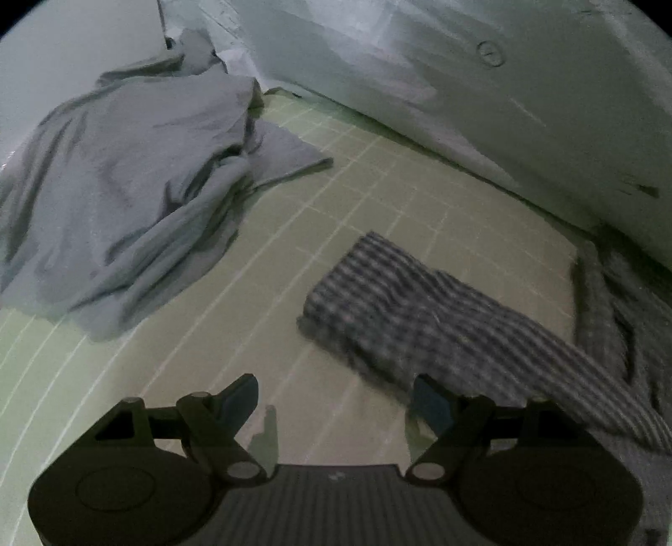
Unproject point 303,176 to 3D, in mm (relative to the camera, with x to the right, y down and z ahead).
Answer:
(-35, -127, 306)

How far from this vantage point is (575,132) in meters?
0.22

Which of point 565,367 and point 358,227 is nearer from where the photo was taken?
point 565,367

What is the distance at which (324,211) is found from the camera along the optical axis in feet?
0.93

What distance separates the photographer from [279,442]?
181 millimetres

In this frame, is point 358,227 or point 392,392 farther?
point 358,227

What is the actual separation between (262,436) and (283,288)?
110 millimetres

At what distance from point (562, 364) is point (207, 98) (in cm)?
45.3

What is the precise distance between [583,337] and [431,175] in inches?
9.61

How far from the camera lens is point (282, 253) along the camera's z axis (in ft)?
0.83

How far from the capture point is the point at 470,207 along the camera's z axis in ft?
1.04

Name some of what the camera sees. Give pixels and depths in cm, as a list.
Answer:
- striped grey-and-white garment (420, 311): 21.9 cm
- crumpled plain grey garment (126, 176): 22.4 cm
- green grid mat (336, 201): 29.1 cm

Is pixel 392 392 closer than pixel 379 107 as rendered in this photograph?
Yes

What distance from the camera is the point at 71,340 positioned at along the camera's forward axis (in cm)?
18.6

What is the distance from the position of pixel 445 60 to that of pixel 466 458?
35.5 cm

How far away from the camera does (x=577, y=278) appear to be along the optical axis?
0.29m

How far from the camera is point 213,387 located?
7.59 inches

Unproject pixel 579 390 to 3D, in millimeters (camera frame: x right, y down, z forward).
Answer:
(191, 73, 184)
